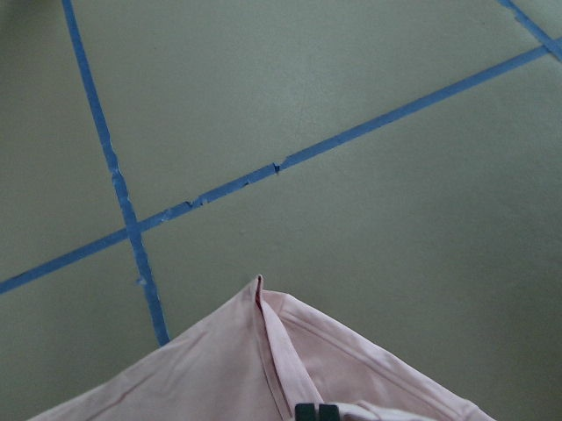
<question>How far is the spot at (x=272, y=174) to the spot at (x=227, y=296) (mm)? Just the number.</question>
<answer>104</answer>
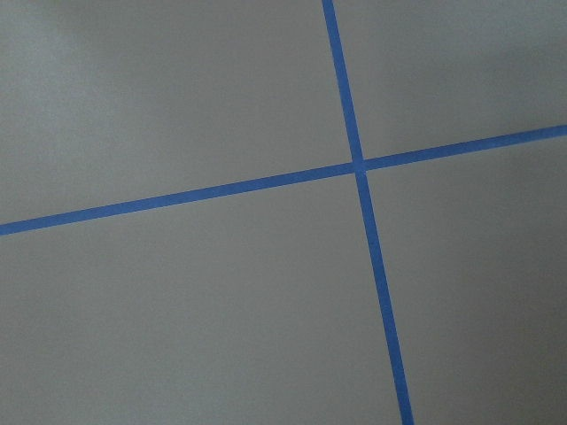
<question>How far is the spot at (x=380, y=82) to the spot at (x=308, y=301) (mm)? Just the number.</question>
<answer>207</answer>
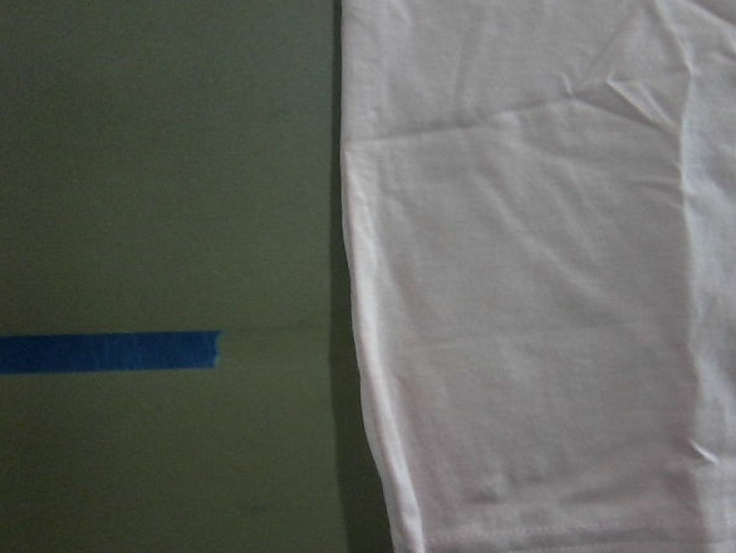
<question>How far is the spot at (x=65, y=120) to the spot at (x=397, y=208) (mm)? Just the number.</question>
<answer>93</answer>
